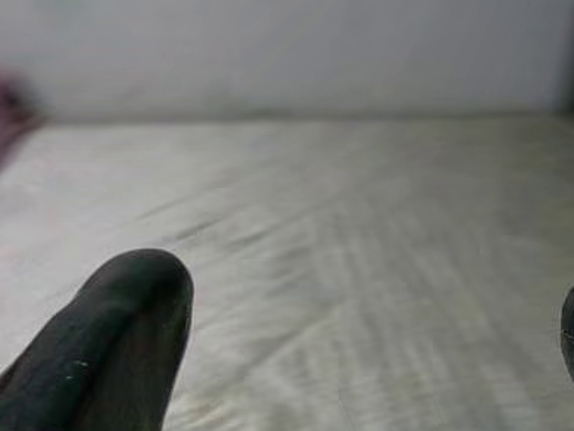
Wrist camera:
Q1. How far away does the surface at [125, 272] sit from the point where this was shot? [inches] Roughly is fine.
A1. Depth: 4 inches.

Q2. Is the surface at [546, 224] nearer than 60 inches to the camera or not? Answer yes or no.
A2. Yes

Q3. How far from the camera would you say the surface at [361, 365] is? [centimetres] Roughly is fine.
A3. It's roughly 63 centimetres from the lens.

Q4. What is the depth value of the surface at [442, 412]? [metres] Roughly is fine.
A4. Roughly 0.57 metres.

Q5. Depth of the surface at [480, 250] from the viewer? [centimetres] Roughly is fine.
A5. Somewhere near 84 centimetres.

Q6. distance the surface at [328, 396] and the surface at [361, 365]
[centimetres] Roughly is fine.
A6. About 6 centimetres, straight-line.

